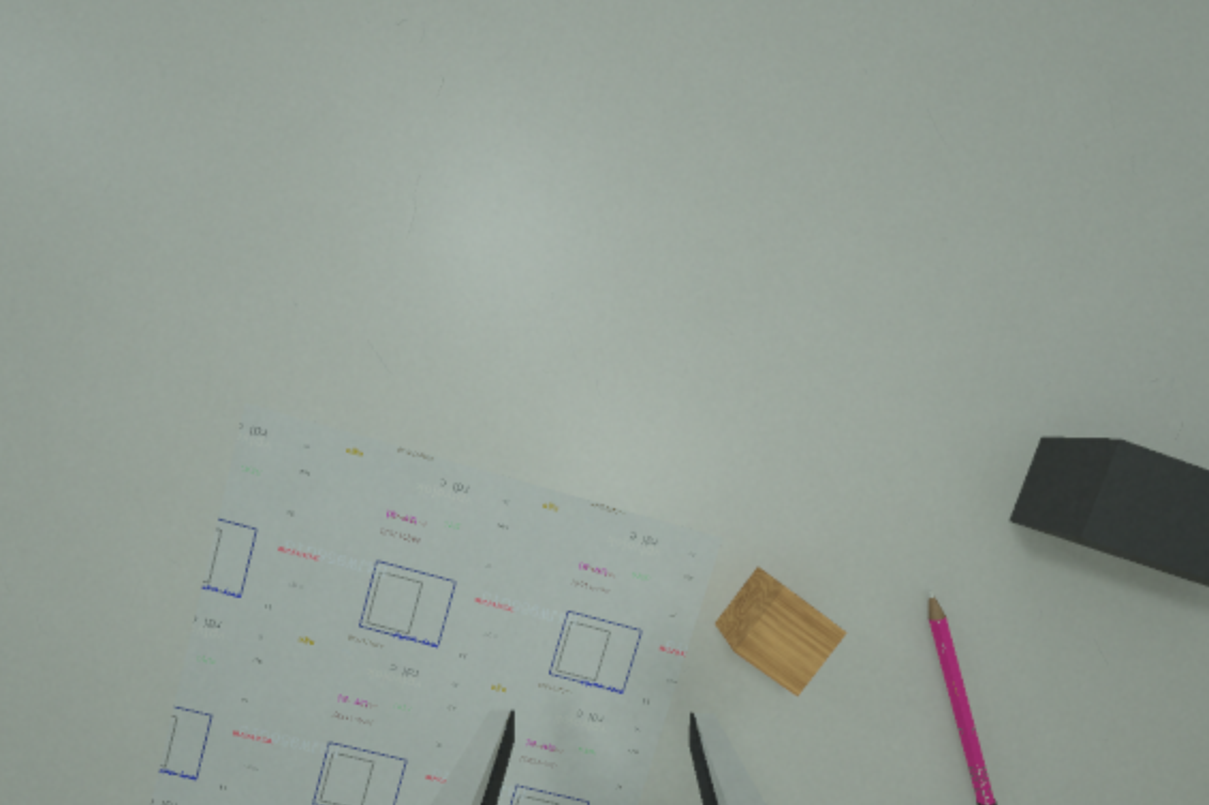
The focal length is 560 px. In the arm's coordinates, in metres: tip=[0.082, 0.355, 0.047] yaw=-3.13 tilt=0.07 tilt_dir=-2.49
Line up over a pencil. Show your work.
Pencil: pixel (962, 714)
Going straight down, the gripper lands at: (592, 614)
Error right in the image: about 0.173 m
Error up in the image: about -0.045 m
Image right, in the arm's axes = (cos(yaw), sin(yaw)) = (cos(-3.13), sin(-3.13)) = (-1.000, -0.012)
Image up, in the arm's axes = (-sin(yaw), cos(yaw)) = (0.012, -1.000)
Move = error right * image right + error up * image up = 0.173 * (-1.000, -0.012) + (-0.045) * (0.012, -1.000) = (-0.174, 0.043) m
Goal = tip + move = (0.082, 0.355) + (-0.174, 0.043) = (-0.092, 0.398) m
Distance to move = sqrt((-0.174)^2 + 0.043^2) = 0.179 m
Lined up before moving (within 0.02 m)? 0.179 >= 0.02, so no
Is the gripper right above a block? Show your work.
Block: pixel (778, 630)
Going straight down, the gripper lands at: (592, 614)
Error right in the image: about 0.073 m
Error up in the image: about 0.005 m, ignoring height (the point only appears below the landing spot because of the viewpoint)
Image right, in the arm's axes = (cos(yaw), sin(yaw)) = (cos(-3.13), sin(-3.13)) = (-1.000, -0.012)
Image up, in the arm's axes = (-sin(yaw), cos(yaw)) = (0.012, -1.000)
Move = error right * image right + error up * image up = 0.073 * (-1.000, -0.012) + 0.005 * (0.012, -1.000) = (-0.073, -0.006) m
Goal = tip + move = (0.082, 0.355) + (-0.073, -0.006) = (0.009, 0.349) m
Distance to move = sqrt((-0.073)^2 + (-0.006)^2) = 0.073 m
Lined up (within 0.02 m)? 0.073 >= 0.02, so no
